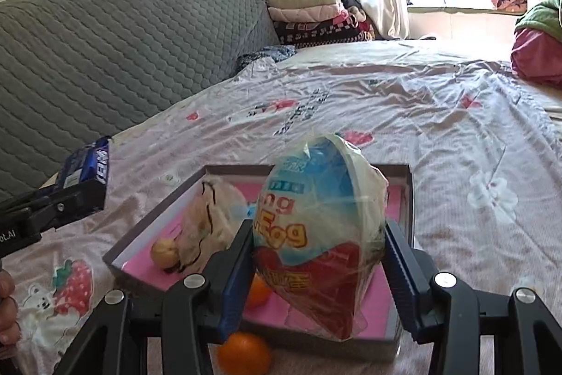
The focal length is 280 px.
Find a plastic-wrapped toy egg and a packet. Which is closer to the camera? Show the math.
Plastic-wrapped toy egg: pixel (323, 236), depth: about 8.6 cm
Packet: pixel (88, 163), depth: about 15.3 cm
Comparison: 8.6 < 15.3
Closer: plastic-wrapped toy egg
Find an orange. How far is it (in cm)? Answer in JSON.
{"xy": [244, 356], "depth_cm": 14.6}
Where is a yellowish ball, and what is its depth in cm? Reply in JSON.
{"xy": [165, 252], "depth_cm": 24.6}
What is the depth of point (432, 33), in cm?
248.3
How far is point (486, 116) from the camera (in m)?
0.473
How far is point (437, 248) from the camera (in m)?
0.239
